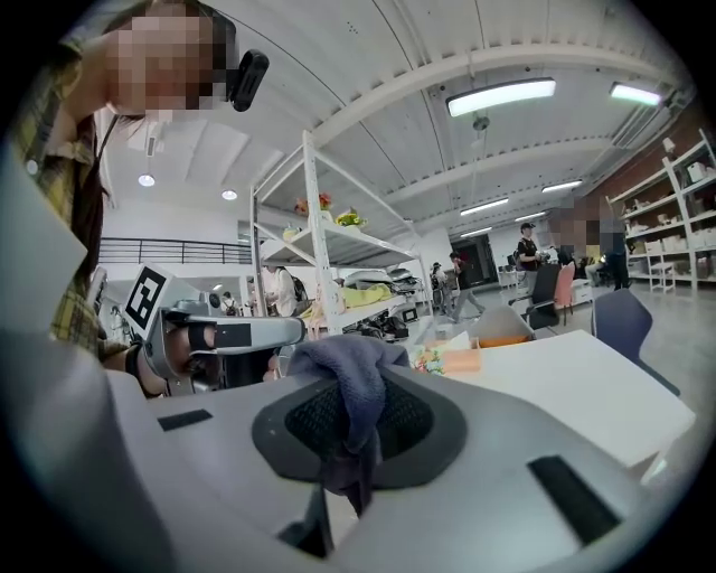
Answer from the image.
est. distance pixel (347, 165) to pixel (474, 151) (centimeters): 207
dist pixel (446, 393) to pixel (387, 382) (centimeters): 3
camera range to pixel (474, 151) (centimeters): 202
